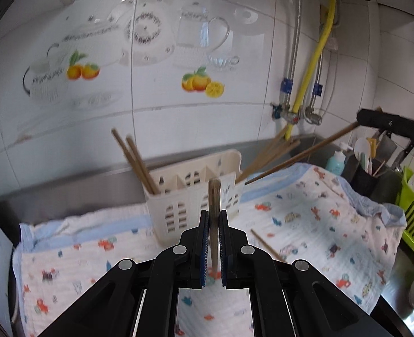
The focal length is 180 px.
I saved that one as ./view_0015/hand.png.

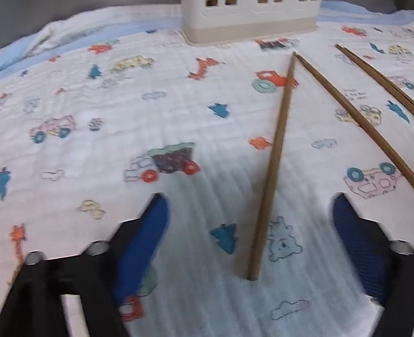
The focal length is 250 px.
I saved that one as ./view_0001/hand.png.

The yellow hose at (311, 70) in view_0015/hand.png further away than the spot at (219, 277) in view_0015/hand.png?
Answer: Yes.
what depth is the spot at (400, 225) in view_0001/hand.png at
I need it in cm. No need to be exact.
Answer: 13 centimeters.
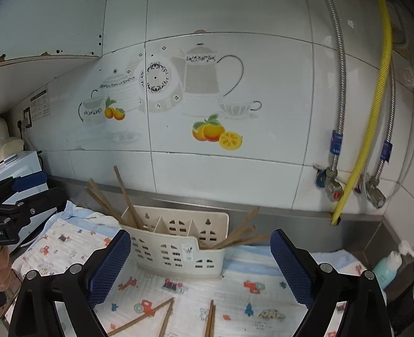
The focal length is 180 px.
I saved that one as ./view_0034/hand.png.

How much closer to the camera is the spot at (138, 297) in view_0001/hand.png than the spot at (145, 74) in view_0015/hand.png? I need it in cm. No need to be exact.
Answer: 16 centimeters.
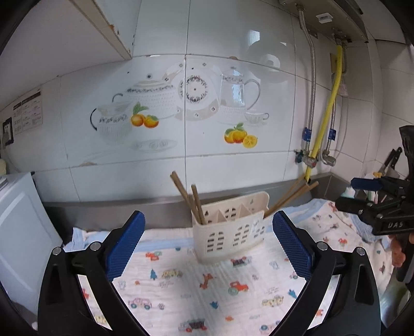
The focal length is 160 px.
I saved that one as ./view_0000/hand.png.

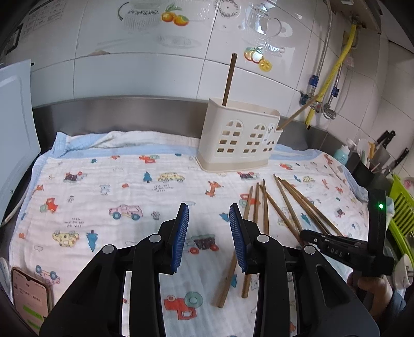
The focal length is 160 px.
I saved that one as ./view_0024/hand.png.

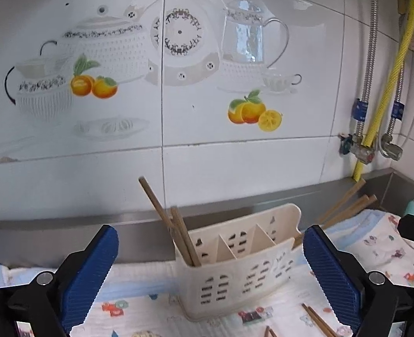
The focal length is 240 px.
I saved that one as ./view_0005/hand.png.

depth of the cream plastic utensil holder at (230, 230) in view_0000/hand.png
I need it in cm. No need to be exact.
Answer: 31 centimeters.
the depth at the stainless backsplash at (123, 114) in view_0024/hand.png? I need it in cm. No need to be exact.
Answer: 32 centimeters.
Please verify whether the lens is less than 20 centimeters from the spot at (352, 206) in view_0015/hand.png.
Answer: No.
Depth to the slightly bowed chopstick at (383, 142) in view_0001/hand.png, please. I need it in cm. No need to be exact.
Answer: 17 centimeters.
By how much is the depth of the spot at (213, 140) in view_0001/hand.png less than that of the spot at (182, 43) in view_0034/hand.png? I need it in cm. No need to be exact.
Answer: 10 centimeters.
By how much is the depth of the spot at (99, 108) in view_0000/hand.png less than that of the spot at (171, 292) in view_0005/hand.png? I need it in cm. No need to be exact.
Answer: 8 centimeters.
